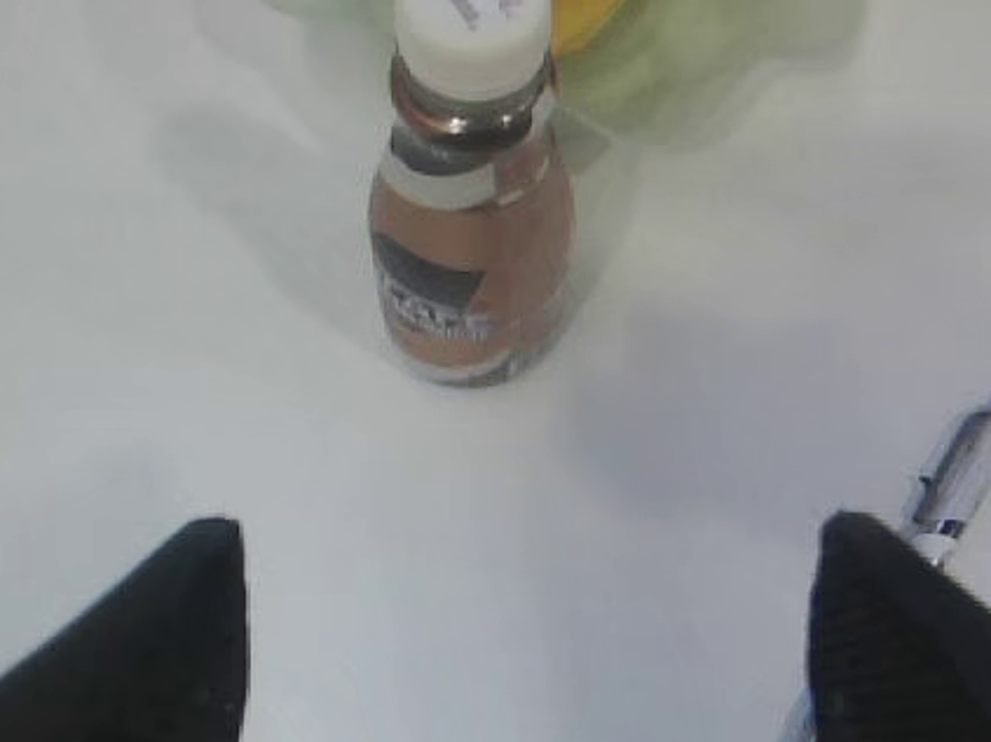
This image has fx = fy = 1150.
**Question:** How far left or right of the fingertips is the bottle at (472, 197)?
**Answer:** Left: 1.2 centimetres

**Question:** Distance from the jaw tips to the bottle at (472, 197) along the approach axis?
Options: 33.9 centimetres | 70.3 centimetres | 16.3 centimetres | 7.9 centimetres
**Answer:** 16.3 centimetres

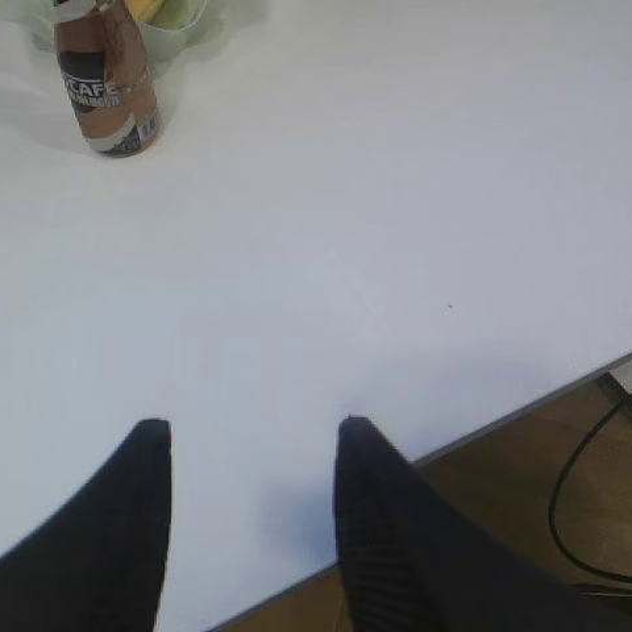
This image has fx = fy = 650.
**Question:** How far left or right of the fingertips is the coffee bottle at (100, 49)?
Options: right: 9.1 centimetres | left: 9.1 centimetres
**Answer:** left: 9.1 centimetres

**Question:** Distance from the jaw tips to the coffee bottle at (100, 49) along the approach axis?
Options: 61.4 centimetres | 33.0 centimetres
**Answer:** 33.0 centimetres

